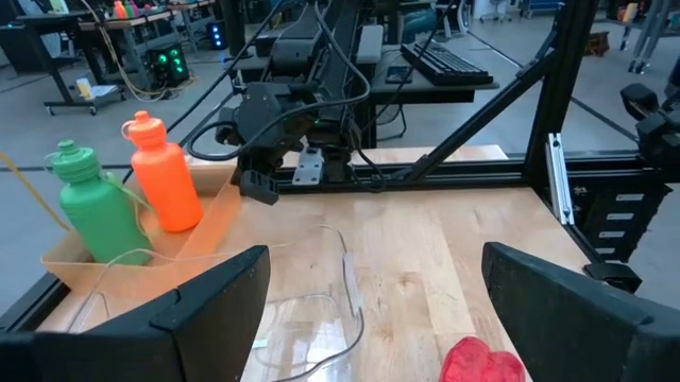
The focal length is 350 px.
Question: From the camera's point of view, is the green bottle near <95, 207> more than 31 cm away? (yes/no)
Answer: Yes.

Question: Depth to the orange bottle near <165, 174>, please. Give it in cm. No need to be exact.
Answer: 51 cm.

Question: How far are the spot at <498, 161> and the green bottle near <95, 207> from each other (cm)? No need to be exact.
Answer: 66 cm.

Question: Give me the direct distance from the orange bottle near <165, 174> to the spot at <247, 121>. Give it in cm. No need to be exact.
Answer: 19 cm.

